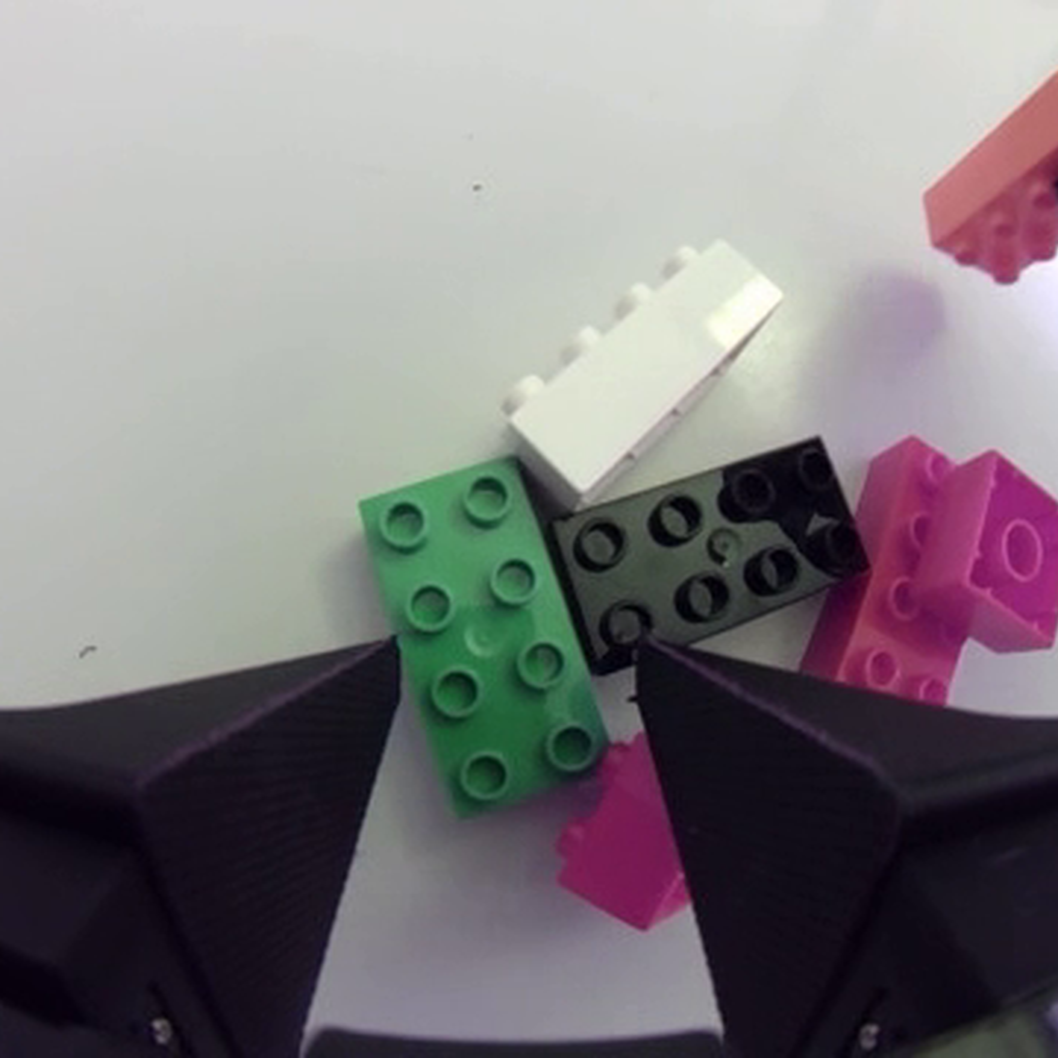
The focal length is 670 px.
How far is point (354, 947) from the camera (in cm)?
11.7
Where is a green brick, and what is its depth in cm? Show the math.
Position in the image: (456, 539)
Edges: (435, 480), (534, 791)
Apparent size = sqrt((534 - 435)**2 + (791 - 480)**2) = 326 px
Actual size ~ 6.1 cm
Distance = focal length * actual size / apparent size = 670 * 6.1 / 326 = 12.5 cm
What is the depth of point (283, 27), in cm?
18.8
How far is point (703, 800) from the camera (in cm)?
9.5
